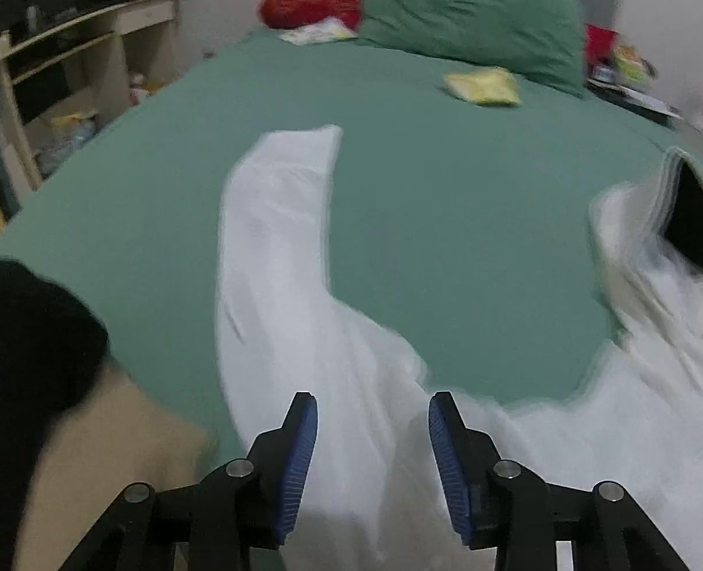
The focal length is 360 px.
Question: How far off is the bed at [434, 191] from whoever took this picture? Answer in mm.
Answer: about 295 millimeters

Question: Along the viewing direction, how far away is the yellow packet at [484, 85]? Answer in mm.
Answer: about 483 millimeters

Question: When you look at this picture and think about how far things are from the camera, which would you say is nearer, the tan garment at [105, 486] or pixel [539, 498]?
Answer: pixel [539, 498]

